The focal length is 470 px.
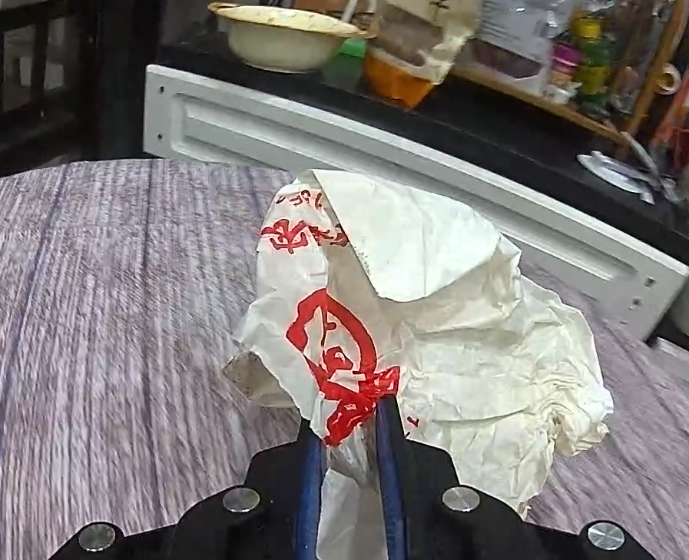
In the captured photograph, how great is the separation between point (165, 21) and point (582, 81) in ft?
3.23

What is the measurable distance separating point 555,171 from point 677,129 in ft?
1.35

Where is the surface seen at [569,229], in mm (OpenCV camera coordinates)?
(258, -59, 498)

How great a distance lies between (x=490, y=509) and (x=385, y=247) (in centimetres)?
7.4

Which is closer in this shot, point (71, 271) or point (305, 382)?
point (305, 382)

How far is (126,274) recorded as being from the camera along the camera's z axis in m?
0.27

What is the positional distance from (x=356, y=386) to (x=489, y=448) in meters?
0.05

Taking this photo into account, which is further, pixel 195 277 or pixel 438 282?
pixel 195 277

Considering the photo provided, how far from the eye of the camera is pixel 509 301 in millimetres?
141

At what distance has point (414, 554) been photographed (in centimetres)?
6.6

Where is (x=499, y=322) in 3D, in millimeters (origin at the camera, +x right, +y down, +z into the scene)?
(48, 13, 140)

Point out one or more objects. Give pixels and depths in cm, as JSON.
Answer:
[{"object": "white cabinet", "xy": [428, 160], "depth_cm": 52.2}, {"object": "crumpled white paper wrapper", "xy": [451, 329], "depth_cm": 13.6}, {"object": "cream bowl", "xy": [286, 33], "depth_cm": 51.8}, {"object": "purple striped tablecloth", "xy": [82, 352], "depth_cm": 22.0}]

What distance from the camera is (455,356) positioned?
0.446ft

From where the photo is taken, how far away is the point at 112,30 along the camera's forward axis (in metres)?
0.98

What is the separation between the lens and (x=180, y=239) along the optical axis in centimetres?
31.1

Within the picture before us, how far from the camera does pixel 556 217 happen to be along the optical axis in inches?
19.58

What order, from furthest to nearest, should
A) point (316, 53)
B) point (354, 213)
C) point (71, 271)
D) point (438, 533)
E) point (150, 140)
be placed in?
1. point (150, 140)
2. point (316, 53)
3. point (71, 271)
4. point (354, 213)
5. point (438, 533)

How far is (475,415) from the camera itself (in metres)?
0.13
